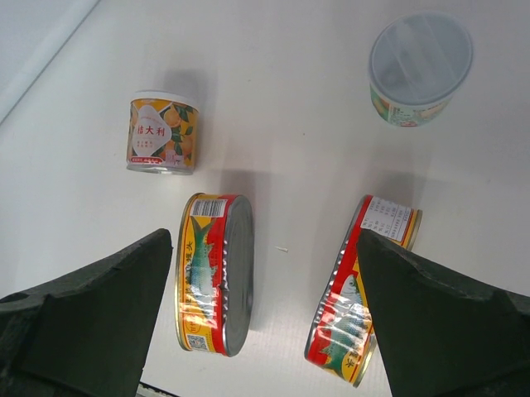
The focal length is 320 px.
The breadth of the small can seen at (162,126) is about 6.2 cm.
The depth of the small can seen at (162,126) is 30.0 cm.
